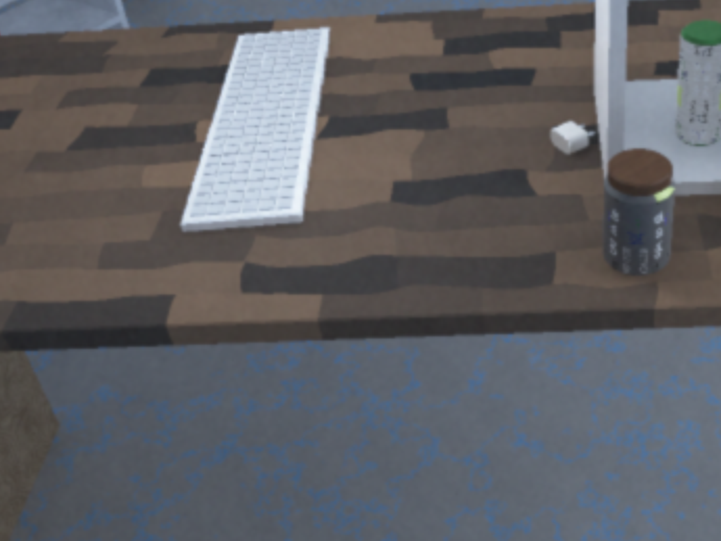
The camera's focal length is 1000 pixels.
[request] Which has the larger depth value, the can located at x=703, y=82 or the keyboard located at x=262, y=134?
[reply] The keyboard.
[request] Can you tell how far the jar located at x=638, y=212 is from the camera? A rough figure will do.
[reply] Approx. 90 cm.
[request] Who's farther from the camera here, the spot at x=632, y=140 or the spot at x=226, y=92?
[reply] The spot at x=226, y=92.
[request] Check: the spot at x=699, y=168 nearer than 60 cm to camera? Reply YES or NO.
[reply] NO.
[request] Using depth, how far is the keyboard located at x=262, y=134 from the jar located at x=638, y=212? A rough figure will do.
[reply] Approx. 50 cm.
